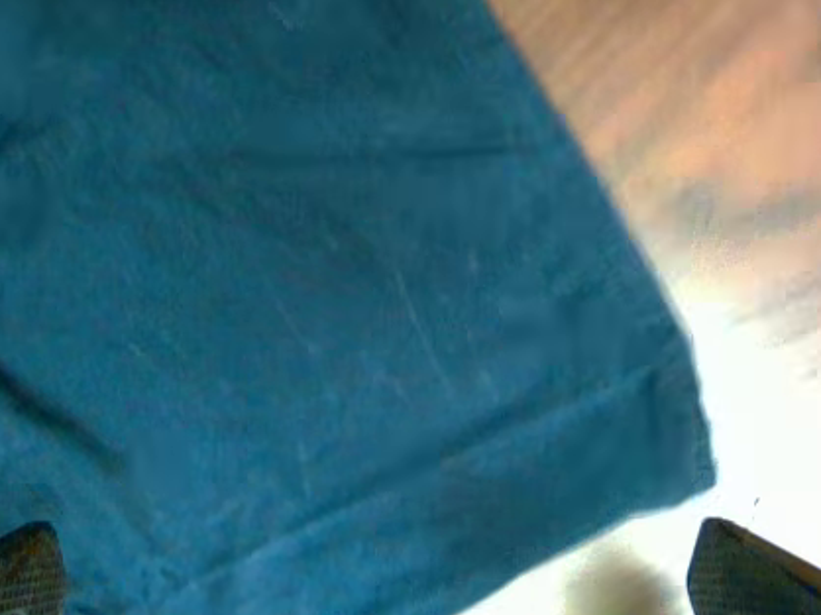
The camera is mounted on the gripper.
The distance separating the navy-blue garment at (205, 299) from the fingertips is 161 millimetres.
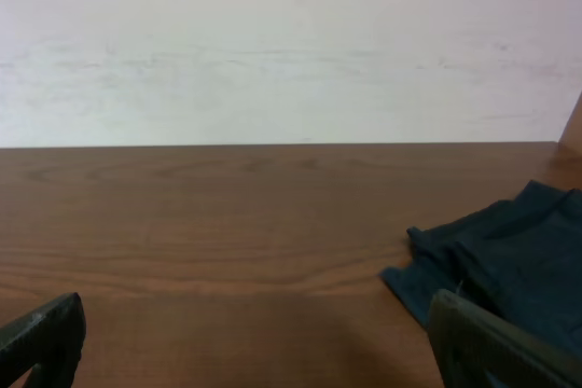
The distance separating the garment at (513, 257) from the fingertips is 346 millimetres.
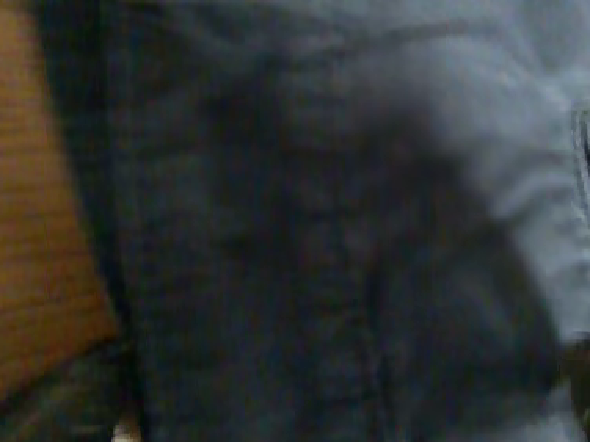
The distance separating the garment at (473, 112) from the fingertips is 77 millimetres.
